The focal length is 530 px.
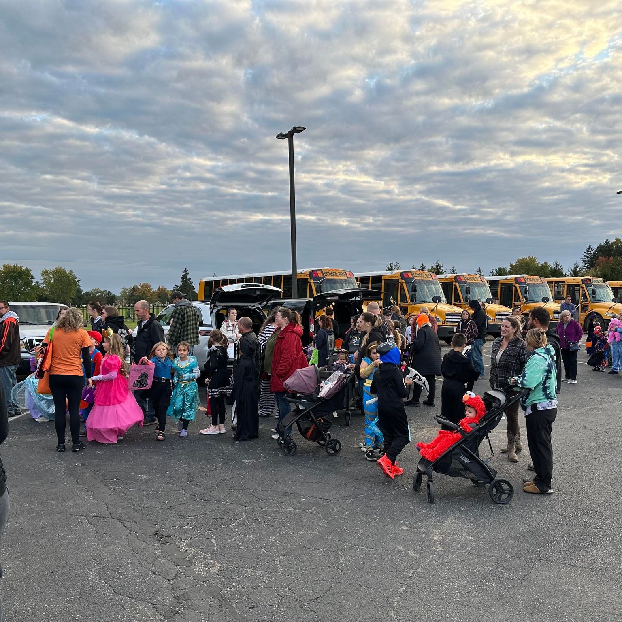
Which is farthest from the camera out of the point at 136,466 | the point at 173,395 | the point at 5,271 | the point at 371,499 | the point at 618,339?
the point at 5,271

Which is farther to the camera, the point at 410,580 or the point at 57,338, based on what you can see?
the point at 57,338

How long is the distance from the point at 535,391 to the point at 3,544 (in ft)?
16.2

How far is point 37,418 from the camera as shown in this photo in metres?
8.59

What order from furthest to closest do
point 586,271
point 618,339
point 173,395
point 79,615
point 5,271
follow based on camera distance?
1. point 586,271
2. point 5,271
3. point 618,339
4. point 173,395
5. point 79,615

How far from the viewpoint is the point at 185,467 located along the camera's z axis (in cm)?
614

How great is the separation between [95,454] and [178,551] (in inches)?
123

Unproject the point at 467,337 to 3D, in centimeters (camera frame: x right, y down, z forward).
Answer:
(357, 60, 1202)

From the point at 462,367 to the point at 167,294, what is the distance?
64217mm

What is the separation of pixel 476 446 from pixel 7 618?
4.10 m

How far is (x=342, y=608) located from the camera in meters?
3.32

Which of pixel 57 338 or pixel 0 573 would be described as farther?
pixel 57 338

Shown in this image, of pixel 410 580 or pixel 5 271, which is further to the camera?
pixel 5 271

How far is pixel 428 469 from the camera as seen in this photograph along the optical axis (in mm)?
5172

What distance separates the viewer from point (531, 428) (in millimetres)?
5297

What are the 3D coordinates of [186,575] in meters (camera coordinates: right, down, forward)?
(-0.88, 1.86, 3.72)

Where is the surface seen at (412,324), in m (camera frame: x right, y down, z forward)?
(2.33, 0.32, 12.20)

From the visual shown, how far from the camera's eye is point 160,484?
555cm

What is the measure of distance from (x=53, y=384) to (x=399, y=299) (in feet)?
56.9

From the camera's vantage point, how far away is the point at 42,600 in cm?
340

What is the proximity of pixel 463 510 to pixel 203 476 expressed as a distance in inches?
109

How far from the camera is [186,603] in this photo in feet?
11.1

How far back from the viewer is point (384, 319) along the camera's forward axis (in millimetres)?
8836
